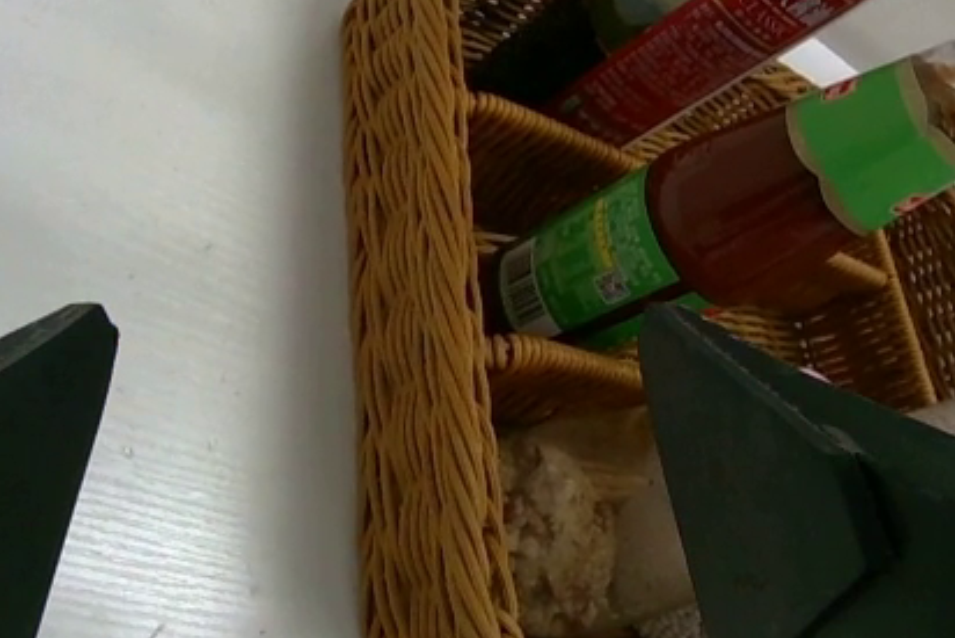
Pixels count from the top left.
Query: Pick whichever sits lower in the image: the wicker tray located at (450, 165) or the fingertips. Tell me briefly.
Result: The fingertips are lower in the image.
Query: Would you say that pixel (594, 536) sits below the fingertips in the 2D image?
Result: Yes.
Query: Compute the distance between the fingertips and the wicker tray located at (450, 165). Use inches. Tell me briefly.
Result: Roughly 4.9 inches.
